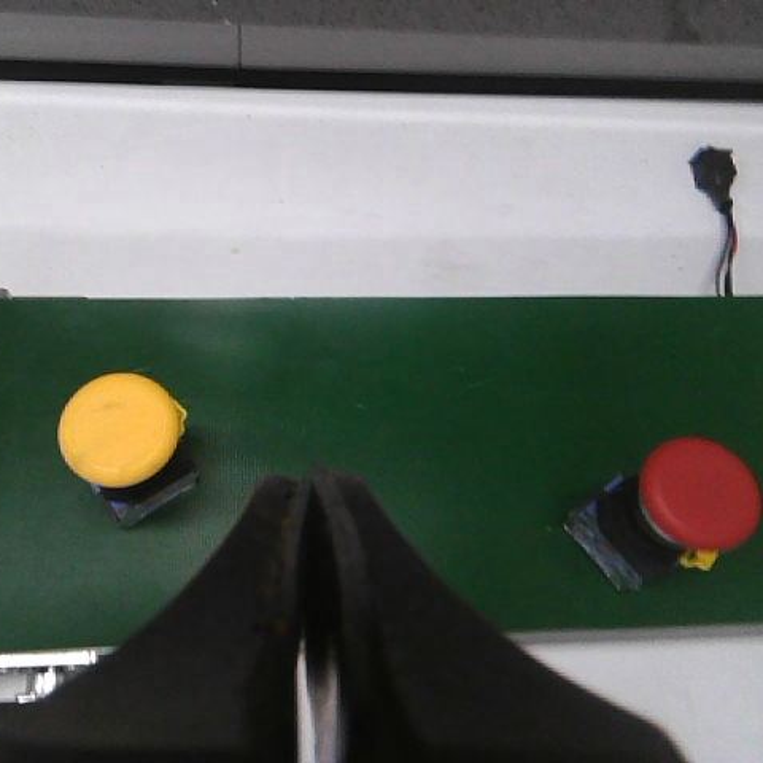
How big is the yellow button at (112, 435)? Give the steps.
True span ≈ 4.1 cm
Edge pixels: (75, 473), (161, 387)
Span in pixels = √((161 - 75)² + (473 - 387)²) = 122 px
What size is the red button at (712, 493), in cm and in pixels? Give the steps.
True span ≈ 3.9 cm
Edge pixels: (641, 493), (760, 493)
Span in pixels = 760 - 641 = 119 px
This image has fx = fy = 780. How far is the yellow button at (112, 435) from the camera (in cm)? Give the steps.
Depth = focal length · true span / span in pixels = 780 · 4.1 / 122 = 26.2 cm
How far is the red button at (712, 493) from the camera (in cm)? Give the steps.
Depth = focal length · true span / span in pixels = 780 · 3.9 / 119 = 25.6 cm
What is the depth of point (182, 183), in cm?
45.2
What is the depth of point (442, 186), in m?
0.464
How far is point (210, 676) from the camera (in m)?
0.065
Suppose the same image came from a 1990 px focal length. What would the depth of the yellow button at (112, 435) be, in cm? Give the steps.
Depth = focal length · true span / span in pixels = 1990 · 4.1 / 122 = 66.9 cm
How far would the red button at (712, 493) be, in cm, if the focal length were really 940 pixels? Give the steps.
Depth = focal length · true span / span in pixels = 940 · 3.9 / 119 = 30.8 cm
